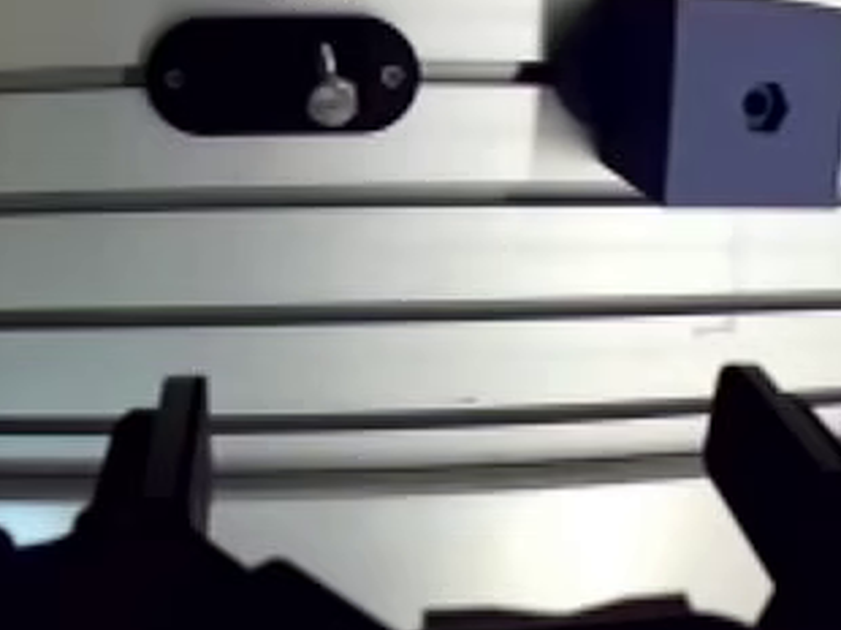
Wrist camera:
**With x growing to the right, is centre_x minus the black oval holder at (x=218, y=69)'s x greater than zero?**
Yes

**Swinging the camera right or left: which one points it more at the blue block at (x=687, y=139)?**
Right

